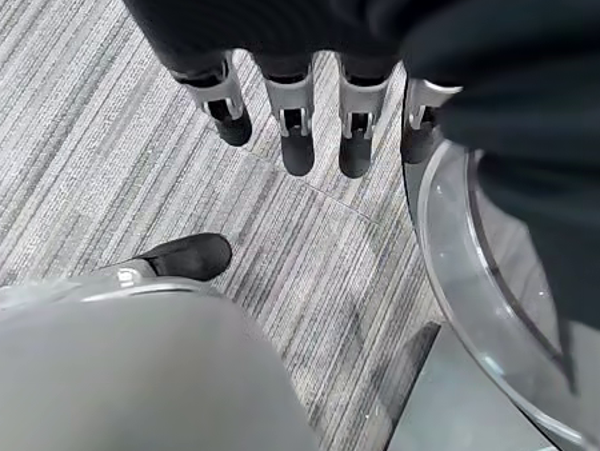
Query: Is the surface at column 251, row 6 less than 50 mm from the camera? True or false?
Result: False.
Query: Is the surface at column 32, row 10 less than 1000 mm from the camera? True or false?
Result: True.
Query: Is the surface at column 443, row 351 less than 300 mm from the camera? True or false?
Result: False.
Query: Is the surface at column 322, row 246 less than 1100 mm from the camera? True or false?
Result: True.
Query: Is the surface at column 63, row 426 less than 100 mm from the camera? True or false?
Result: False.
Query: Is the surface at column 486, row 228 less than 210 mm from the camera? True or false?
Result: False.
